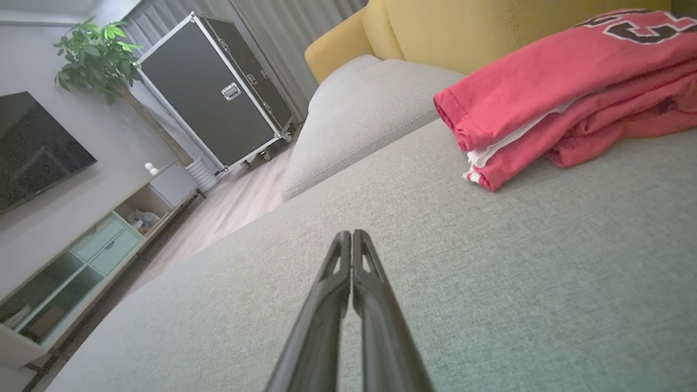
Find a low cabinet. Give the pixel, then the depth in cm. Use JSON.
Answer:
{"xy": [82, 262], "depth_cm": 168.3}

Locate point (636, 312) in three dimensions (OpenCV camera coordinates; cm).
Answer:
(13.7, 4.5, 12.0)

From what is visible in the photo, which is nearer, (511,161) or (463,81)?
(511,161)

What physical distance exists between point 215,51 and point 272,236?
2488mm

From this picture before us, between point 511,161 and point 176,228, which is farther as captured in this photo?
point 176,228

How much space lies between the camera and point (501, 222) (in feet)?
0.628

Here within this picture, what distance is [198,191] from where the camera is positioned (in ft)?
9.872

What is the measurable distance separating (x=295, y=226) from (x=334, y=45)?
8.382 feet

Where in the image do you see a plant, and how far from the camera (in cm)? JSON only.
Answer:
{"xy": [92, 60], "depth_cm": 235.5}

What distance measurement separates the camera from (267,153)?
269.5 centimetres

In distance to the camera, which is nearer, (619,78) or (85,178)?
(619,78)

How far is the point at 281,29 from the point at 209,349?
362.0cm

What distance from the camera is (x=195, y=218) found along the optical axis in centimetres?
246.0

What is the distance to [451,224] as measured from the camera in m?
0.213

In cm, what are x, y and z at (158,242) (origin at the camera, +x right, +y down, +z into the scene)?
(-179.6, 22.7, 250.0)

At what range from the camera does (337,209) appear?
32.0cm

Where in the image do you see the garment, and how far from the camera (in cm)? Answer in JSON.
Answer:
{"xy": [567, 92], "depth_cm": 18.6}

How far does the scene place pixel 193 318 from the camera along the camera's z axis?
1.000 ft

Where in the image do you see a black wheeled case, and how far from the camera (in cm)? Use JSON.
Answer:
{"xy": [212, 92], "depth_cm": 233.1}

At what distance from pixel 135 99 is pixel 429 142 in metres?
3.556

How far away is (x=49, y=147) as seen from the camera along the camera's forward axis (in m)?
1.957
